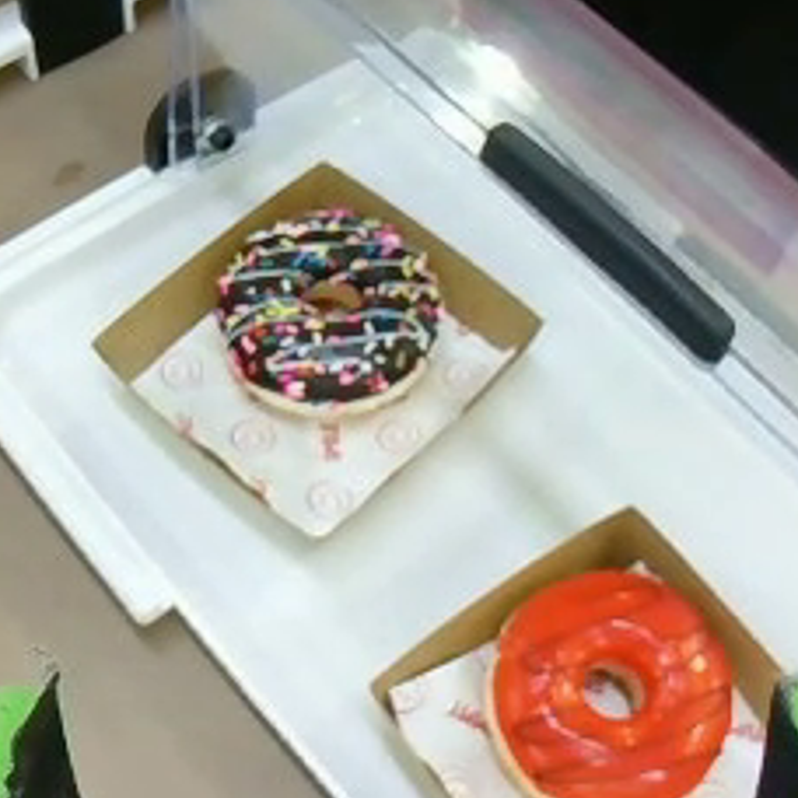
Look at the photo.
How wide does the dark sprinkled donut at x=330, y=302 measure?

roughly 8.8 centimeters

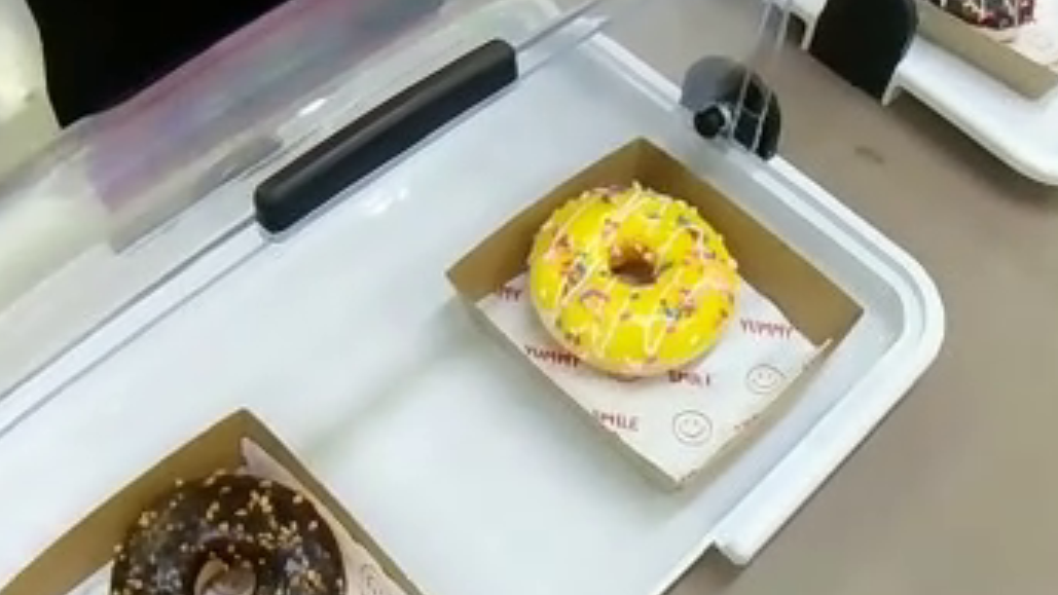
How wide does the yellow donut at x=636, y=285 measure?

roughly 9.1 centimeters

